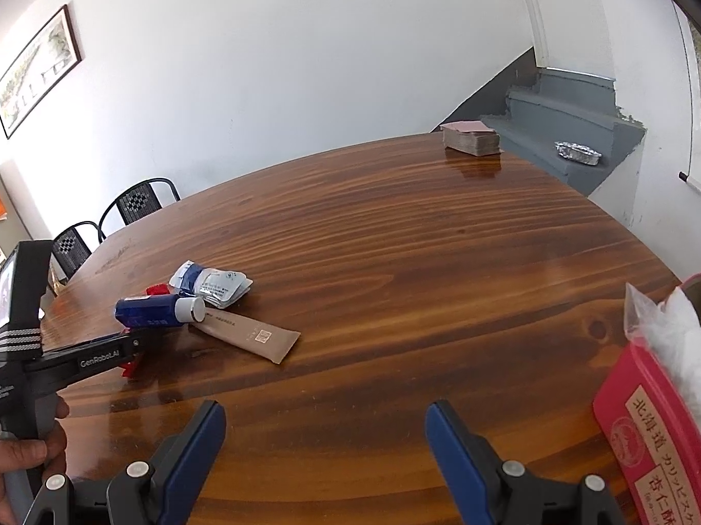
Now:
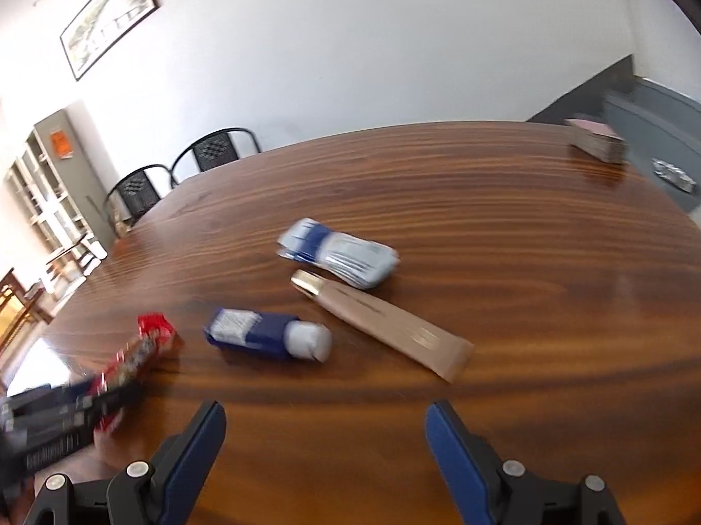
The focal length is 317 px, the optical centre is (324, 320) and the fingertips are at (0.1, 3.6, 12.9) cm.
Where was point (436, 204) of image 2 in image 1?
[297, 230]
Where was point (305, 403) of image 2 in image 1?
[183, 398]
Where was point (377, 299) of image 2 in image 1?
[232, 314]
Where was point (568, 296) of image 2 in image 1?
[400, 281]
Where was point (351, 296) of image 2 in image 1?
[213, 315]
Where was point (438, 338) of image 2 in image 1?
[273, 334]
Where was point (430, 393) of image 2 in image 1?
[269, 376]
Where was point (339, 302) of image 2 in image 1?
[206, 322]
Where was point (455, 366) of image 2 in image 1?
[284, 352]
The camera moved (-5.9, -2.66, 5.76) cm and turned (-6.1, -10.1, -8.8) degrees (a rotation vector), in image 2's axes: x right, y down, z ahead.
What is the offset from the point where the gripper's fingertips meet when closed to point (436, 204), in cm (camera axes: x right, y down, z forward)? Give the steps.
Same point in image 1: (297, 230)
Lens distortion: too large to triangulate
Estimated depth ~ 28.5 cm
Right of the camera ~ 11.1 cm
Down from the camera ~ -11.6 cm
Offset = (right, down, depth) - fingertips = (11.1, -11.6, 28.5) - (0.1, 3.6, 12.9) = (11.0, -15.2, 15.6) cm
Would closing now pinch that exact spot? no
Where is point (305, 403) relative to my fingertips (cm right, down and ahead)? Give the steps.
Same point in image 1: (183, 398)
Lens distortion: too large to triangulate
Estimated depth ~ 17.3 cm
Right of the camera = (x - centre x) * depth / focal length = (305 - 324) * 17.3 / 317 = -1.0 cm
Down from the camera = (y - centre y) * depth / focal length = (403 - 320) * 17.3 / 317 = 4.5 cm
Offset = (right, down, depth) - fingertips = (-1.0, 4.5, 17.3) - (0.1, 3.6, 12.9) = (-1.1, 0.9, 4.4) cm
Would closing now pinch that exact spot? no
